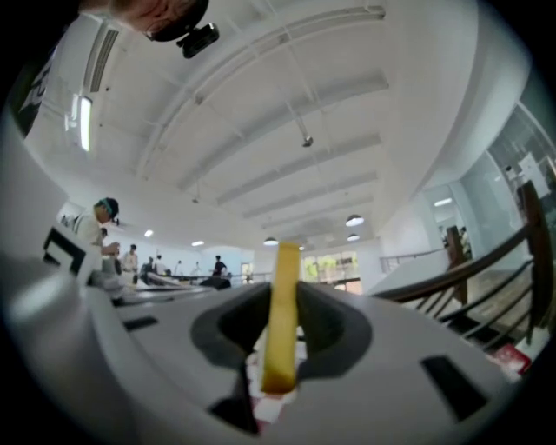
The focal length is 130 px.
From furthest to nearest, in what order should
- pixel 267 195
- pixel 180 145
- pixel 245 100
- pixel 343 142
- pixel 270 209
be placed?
pixel 270 209
pixel 267 195
pixel 343 142
pixel 180 145
pixel 245 100

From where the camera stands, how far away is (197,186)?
3.369 m

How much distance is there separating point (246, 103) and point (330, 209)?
432.4cm

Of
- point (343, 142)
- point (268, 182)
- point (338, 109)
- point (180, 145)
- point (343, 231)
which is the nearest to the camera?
point (338, 109)

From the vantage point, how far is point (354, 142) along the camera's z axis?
99.40 inches

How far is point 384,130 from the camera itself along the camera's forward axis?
2054 millimetres

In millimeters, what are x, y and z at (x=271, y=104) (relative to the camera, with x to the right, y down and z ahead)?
(-143, -1880, 1729)

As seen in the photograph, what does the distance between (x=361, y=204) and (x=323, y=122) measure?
11.601 feet

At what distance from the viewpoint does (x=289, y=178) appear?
3.585 metres

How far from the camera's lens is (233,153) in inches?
95.17

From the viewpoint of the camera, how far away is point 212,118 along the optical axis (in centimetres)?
176.1

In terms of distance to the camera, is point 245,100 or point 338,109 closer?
point 245,100

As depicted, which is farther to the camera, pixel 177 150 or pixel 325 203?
pixel 325 203

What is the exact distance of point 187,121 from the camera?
1.645 metres

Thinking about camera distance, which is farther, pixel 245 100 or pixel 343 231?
pixel 343 231

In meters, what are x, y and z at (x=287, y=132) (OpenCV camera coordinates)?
(0.156, -1.734, 2.321)

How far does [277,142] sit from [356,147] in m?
1.836

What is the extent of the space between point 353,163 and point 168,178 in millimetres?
4996

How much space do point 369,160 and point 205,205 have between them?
517.9 centimetres

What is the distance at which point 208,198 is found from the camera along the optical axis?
13.425 feet

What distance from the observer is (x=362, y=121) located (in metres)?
1.983

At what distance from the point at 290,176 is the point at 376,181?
107.01 inches

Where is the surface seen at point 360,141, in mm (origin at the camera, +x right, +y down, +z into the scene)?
(1843, -1802, 2466)
